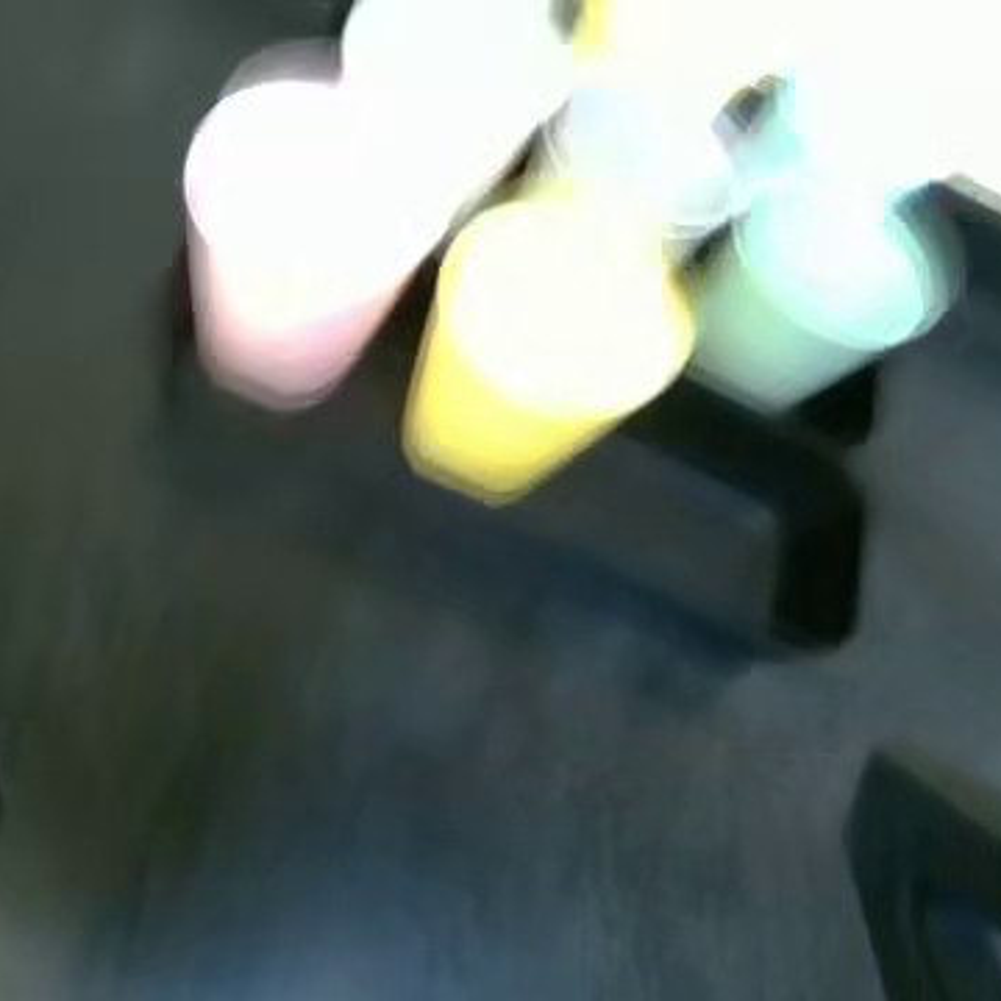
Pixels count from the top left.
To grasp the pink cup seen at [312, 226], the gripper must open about 7.5 cm.
